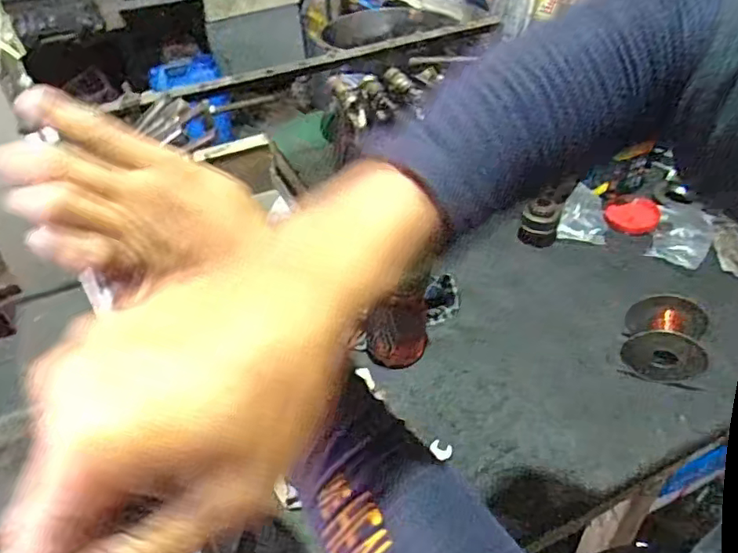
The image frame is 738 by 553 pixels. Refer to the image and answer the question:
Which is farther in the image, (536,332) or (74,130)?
(536,332)

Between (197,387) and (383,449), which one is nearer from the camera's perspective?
(197,387)

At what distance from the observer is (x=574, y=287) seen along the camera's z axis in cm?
91.8

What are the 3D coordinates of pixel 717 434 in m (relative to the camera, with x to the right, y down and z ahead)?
(0.422, 0.192, 0.712)

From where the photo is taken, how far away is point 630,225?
1.01 metres

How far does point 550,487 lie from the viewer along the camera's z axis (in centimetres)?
68.2

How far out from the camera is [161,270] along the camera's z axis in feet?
1.05

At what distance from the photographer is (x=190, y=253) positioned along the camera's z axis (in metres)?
0.32

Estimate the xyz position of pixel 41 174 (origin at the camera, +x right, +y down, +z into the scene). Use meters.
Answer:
(-0.167, -0.052, 0.300)

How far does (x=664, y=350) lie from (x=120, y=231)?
26.54 inches

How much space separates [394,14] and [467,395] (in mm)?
812

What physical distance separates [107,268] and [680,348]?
0.69 metres

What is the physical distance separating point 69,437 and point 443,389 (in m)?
0.67

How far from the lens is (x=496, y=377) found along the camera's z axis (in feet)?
2.63

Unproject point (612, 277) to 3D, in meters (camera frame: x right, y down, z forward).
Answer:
(0.388, 0.002, 0.937)

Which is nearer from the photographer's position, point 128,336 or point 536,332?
point 128,336

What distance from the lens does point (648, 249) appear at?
0.97 m

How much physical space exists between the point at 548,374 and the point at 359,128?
43.0cm

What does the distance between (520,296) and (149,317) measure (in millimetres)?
778

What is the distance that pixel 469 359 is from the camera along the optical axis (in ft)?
2.69

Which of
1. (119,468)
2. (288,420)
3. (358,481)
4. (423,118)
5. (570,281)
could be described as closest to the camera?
(119,468)

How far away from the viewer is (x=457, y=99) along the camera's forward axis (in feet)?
2.74

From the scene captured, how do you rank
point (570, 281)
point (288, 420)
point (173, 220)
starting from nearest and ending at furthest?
point (288, 420) < point (173, 220) < point (570, 281)
